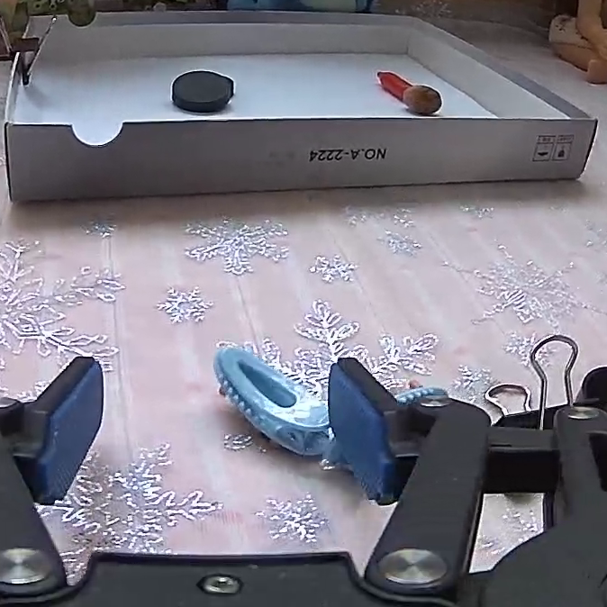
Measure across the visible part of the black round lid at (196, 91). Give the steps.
Actual span ≈ 3.5 cm
Endpoints: (172, 91), (233, 91)
Span in pixels = 233 − 172 = 61 px
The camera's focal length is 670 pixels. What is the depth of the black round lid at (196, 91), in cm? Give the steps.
Distance from the camera = focal length × actual span ÷ span in pixels = 670 × 3.5 ÷ 61 = 38.4 cm
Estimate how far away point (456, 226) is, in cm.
28.4
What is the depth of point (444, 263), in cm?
25.8
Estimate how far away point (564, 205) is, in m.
0.312
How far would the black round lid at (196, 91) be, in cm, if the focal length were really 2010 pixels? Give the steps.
Distance from the camera = focal length × actual span ÷ span in pixels = 2010 × 3.5 ÷ 61 = 115.3 cm
